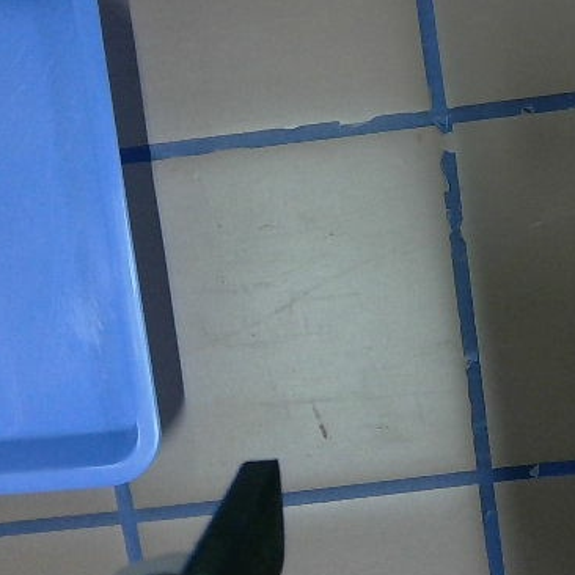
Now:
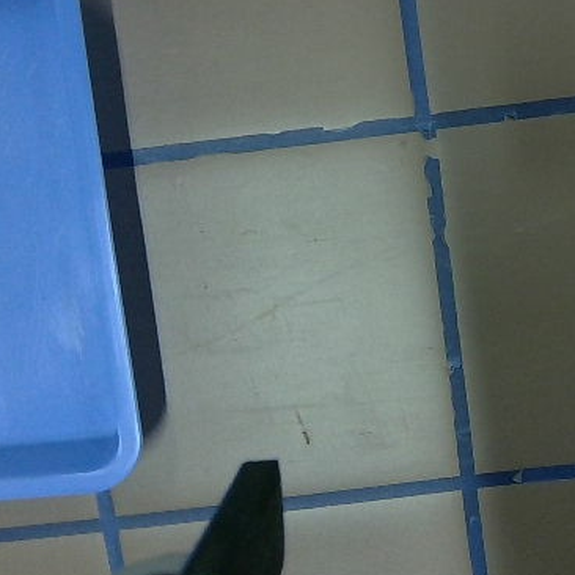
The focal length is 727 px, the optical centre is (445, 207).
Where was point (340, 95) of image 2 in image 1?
[356, 89]
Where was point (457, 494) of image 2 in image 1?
[474, 488]
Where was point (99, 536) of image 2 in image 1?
[118, 529]
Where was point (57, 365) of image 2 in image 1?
[75, 359]
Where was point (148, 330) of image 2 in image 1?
[166, 325]
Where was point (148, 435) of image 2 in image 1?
[166, 429]
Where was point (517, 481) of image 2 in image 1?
[534, 475]
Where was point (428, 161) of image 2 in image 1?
[444, 155]
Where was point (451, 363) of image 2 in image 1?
[468, 358]
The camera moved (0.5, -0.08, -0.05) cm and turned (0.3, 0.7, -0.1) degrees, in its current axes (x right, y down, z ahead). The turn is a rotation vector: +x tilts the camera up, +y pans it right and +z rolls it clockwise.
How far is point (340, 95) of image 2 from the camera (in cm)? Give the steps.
In image 1: (356, 89)
Lens distortion: small
With the camera's turn undone = (356, 89) rotated by (-0.3, -0.7, 0.1) degrees = (347, 93)
Shift in x = 347 - 340 = 7 px, too small to triangulate
Depth by eye ≈ 44.5 cm
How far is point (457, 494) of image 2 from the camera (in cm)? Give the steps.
In image 1: (474, 488)
Lens distortion: small
With the camera's turn undone = (474, 488) rotated by (-0.3, -0.7, 0.1) degrees = (465, 492)
Shift in x = 465 - 457 = 8 px, too small to triangulate
Depth by eye ≈ 48.3 cm
